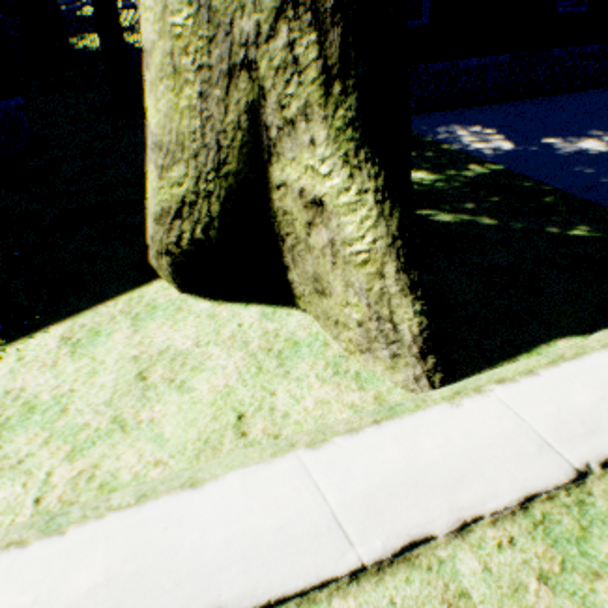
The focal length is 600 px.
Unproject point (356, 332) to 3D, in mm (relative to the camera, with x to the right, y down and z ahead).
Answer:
(522, 283, 5713)

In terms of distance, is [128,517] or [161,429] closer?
[128,517]

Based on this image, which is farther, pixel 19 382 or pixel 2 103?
pixel 2 103

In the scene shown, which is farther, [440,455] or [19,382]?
[19,382]

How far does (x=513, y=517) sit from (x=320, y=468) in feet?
4.64

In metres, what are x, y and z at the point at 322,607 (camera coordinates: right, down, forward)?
(0.12, 1.78, 3.40)

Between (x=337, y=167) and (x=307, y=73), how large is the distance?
0.86 metres

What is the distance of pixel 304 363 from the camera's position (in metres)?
5.85

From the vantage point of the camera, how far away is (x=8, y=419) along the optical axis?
544 cm

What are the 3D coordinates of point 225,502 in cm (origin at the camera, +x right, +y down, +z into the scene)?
(-54, 142, 421)

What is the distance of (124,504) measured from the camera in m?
4.27

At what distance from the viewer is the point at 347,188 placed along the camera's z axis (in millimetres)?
5642

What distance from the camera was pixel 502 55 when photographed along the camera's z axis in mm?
16140

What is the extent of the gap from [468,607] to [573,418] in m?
2.02

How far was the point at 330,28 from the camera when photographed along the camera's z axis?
5.47 meters

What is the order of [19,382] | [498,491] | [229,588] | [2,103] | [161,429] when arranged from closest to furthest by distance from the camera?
[229,588] → [498,491] → [161,429] → [19,382] → [2,103]

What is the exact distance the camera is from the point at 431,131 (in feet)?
45.0

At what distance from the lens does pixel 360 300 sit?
18.5ft

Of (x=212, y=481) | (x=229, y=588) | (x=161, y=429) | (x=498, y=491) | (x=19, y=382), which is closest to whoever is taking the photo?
(x=229, y=588)

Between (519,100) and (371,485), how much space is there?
48.8ft

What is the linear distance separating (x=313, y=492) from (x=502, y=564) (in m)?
1.37

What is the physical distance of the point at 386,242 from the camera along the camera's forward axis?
5478 mm

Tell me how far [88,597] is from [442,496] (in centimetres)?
236
